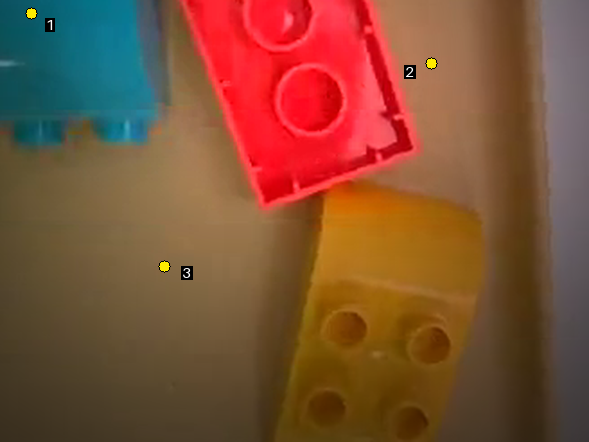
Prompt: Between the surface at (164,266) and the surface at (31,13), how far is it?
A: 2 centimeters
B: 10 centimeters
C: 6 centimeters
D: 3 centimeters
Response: C

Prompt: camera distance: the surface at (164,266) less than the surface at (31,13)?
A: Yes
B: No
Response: B

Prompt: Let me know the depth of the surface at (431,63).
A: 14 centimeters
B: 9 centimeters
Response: A

